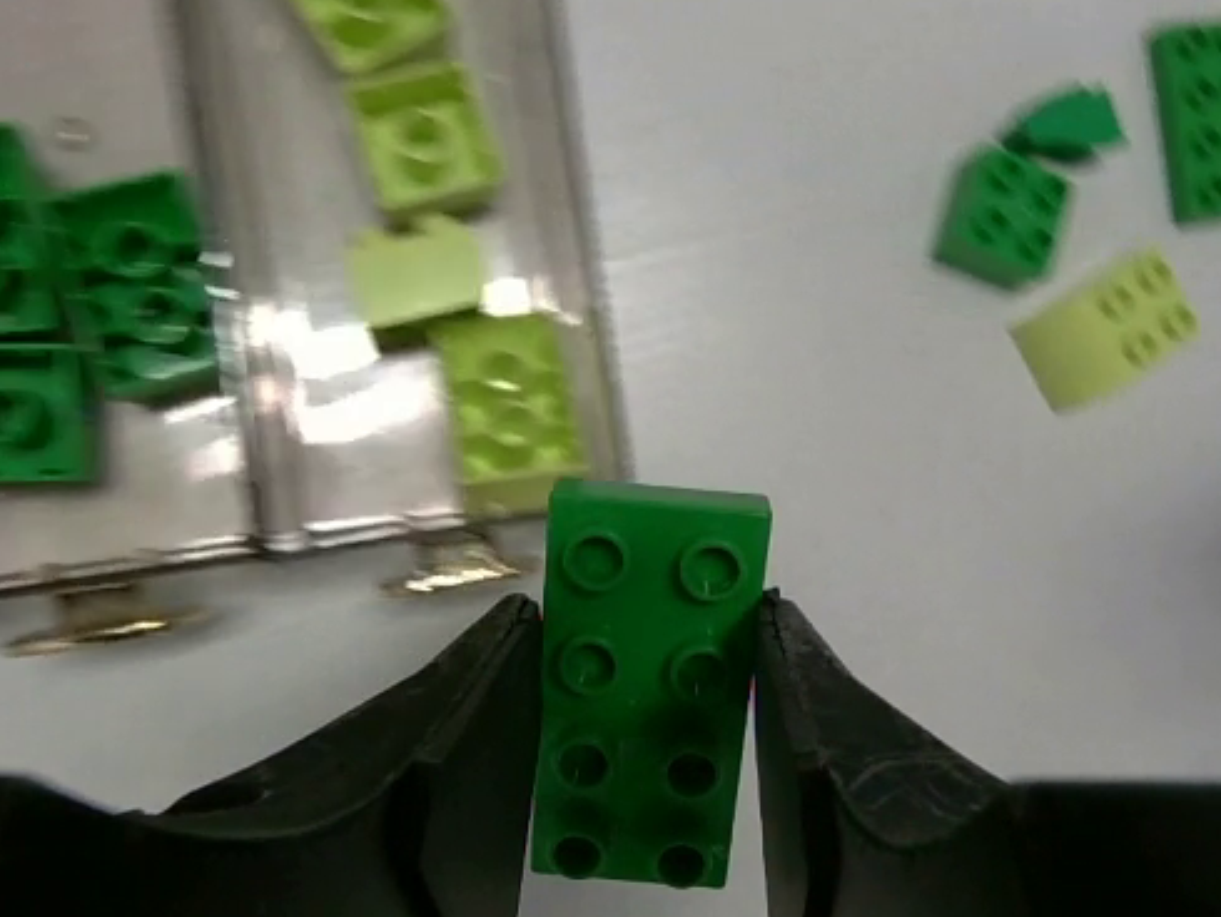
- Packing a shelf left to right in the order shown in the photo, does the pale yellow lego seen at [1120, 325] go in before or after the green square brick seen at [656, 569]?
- After.
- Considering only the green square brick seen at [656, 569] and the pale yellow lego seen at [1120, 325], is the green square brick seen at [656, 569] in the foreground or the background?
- The foreground.
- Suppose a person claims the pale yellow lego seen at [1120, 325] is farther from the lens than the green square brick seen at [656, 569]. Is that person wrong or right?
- Right.
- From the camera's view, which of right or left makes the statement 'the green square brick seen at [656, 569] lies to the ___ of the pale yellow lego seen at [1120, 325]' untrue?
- Right.
